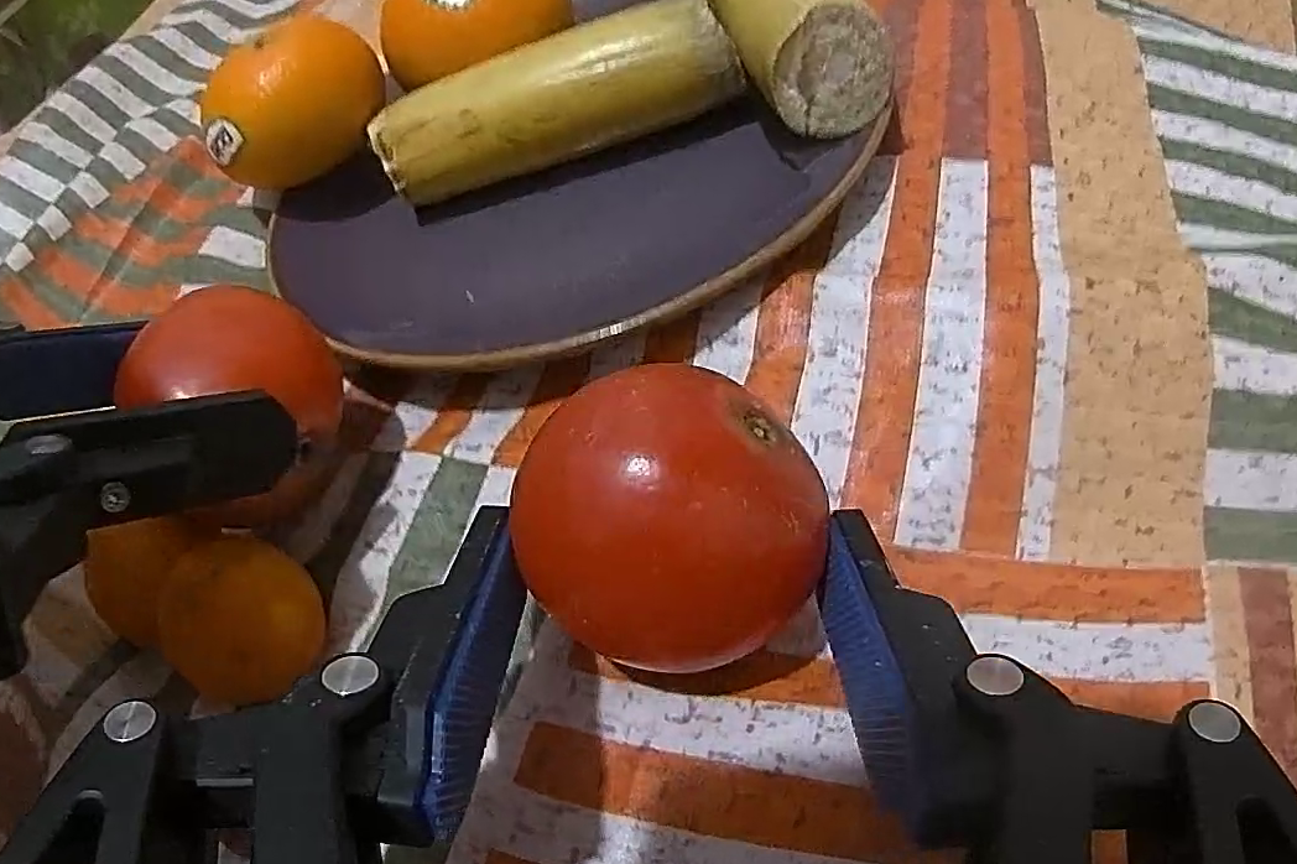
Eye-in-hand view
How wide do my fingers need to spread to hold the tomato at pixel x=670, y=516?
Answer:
Close to 4.5 centimeters.
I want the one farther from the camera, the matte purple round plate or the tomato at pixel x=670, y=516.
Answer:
The matte purple round plate lies farther out.
